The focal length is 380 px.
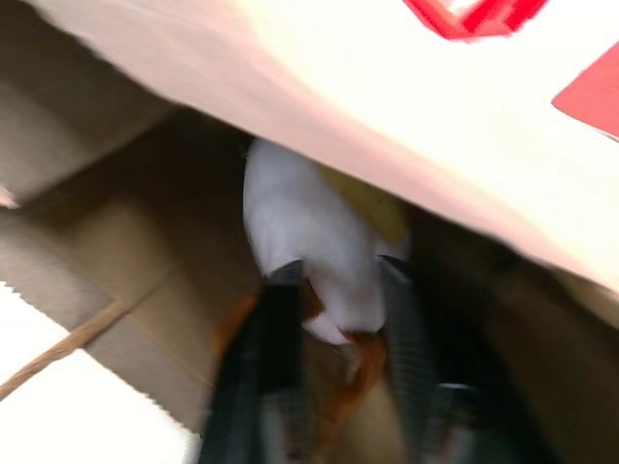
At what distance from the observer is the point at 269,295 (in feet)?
0.277

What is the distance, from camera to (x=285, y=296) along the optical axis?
0.085m

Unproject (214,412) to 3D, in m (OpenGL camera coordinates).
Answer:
(-0.015, -0.030, -0.062)

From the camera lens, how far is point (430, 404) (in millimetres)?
67

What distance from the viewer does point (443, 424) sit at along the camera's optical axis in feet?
0.214

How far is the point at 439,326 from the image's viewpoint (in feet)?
0.224

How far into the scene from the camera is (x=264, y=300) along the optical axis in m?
0.083

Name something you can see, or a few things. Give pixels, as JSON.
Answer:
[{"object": "white egg toy", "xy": [309, 242]}]

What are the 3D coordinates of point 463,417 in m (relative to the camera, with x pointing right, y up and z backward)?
(0.026, -0.031, -0.062)

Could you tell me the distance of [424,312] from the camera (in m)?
0.071

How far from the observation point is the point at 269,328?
2.88 inches
